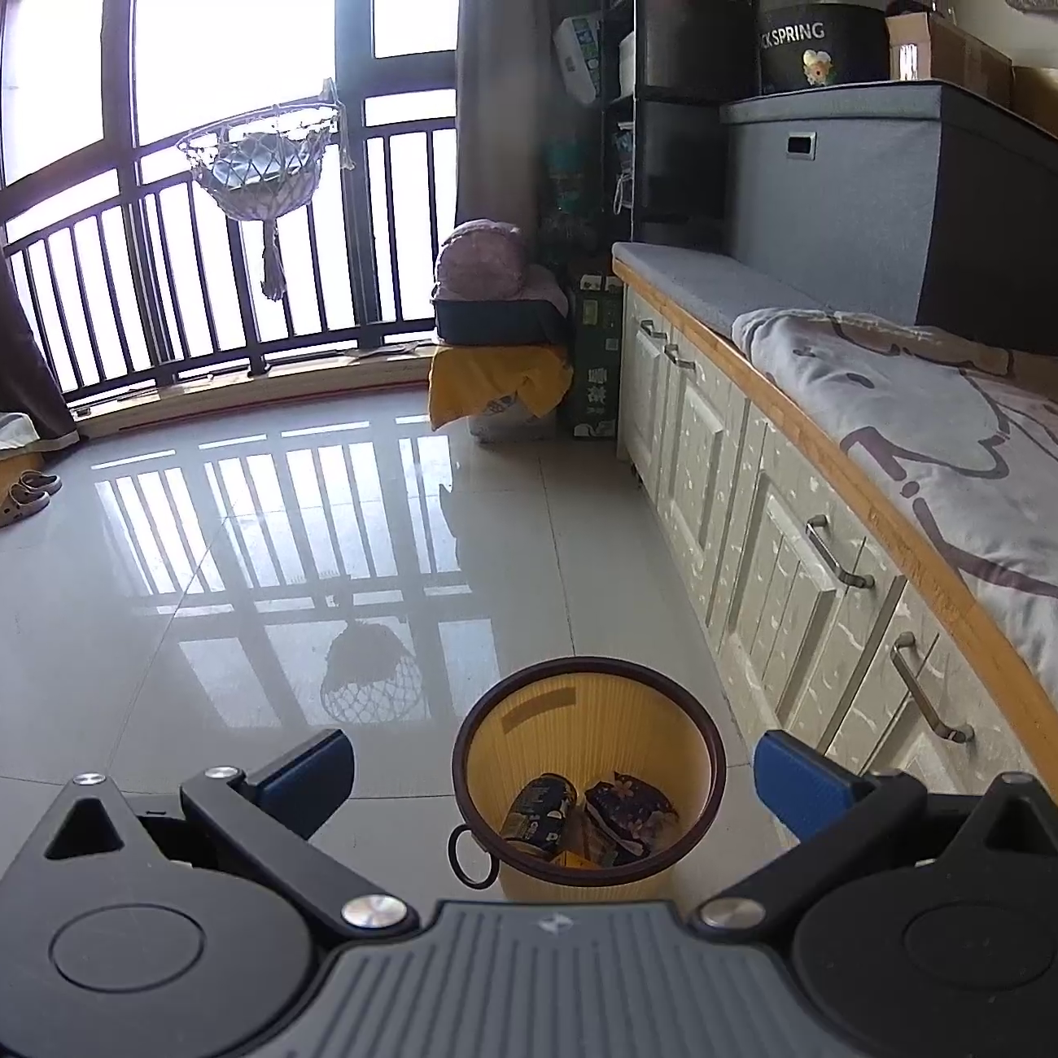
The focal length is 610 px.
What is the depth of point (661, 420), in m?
1.067
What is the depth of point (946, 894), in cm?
5.5
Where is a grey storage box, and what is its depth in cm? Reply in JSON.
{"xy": [906, 204], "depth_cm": 53.3}
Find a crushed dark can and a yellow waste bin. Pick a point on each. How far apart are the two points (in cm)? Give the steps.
Crushed dark can: pixel (541, 815), depth ≈ 63.1 cm
Yellow waste bin: pixel (523, 717), depth ≈ 61.7 cm
Gap in the image plane ≈ 11.5 cm
Depth gap = 63.1 - 61.7 = 1.4 cm
Distance = √(gap in the image plane² + depth gap²) = √(11.5² + 1.4²) = 11.6 cm
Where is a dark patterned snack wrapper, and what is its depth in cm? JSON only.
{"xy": [631, 810], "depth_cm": 61.6}
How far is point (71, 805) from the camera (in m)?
0.069
